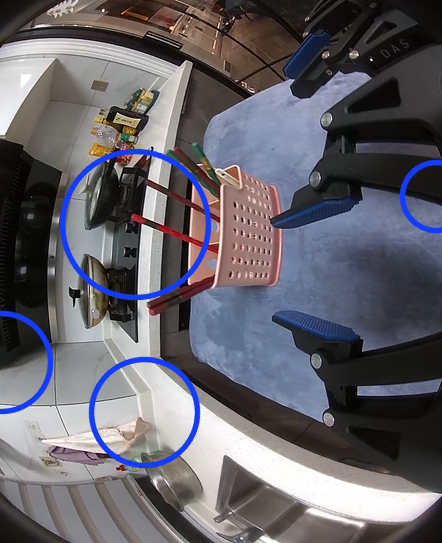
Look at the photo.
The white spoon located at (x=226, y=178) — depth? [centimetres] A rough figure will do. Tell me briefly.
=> Approximately 31 centimeters.
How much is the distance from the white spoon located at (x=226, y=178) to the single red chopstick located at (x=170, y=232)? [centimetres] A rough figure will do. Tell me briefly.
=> ~13 centimeters
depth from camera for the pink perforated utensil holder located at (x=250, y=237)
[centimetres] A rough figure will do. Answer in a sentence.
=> That's 29 centimeters.
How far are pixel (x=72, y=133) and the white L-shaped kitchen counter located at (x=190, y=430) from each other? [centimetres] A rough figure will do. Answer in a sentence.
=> My estimate is 151 centimeters.
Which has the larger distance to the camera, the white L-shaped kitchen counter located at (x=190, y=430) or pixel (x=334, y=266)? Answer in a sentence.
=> The white L-shaped kitchen counter located at (x=190, y=430) is further.
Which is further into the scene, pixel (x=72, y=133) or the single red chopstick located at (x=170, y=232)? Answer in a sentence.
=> Pixel (x=72, y=133) is deeper.
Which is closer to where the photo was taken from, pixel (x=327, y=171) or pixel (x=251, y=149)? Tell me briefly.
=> Pixel (x=327, y=171), it seems.
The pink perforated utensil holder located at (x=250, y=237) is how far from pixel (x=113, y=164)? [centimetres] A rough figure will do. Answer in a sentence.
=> It's about 60 centimeters.
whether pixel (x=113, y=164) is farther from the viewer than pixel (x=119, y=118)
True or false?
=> False
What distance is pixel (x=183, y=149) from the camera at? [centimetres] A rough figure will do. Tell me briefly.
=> Looks like 68 centimeters.
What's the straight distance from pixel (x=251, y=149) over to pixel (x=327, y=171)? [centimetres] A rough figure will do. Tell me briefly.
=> Approximately 40 centimeters.
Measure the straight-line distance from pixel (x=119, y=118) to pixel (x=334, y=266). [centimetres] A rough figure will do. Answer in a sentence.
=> The distance is about 111 centimeters.
